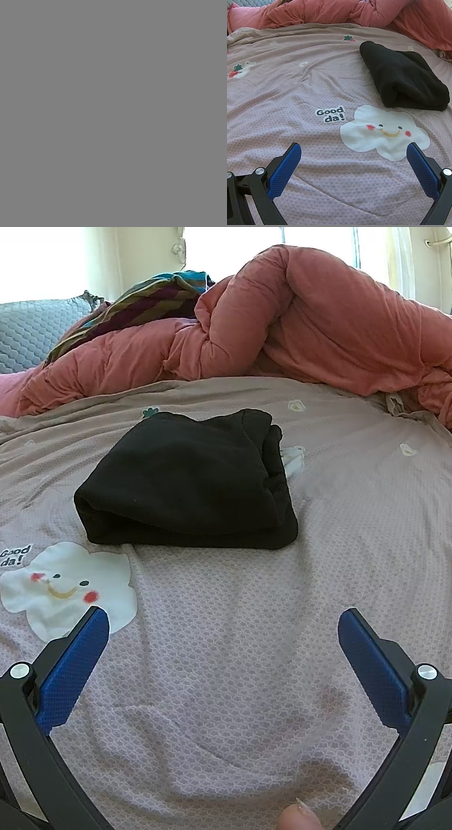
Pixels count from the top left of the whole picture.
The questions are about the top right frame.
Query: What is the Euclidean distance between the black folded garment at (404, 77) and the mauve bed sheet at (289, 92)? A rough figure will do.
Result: I get 23 cm.
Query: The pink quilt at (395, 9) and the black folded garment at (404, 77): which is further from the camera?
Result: The pink quilt.
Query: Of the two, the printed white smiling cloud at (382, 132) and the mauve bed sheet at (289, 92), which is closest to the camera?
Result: The printed white smiling cloud, by the look of it.
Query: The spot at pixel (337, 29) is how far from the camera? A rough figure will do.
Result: The depth is 51 cm.
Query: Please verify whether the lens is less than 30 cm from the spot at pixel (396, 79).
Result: Yes
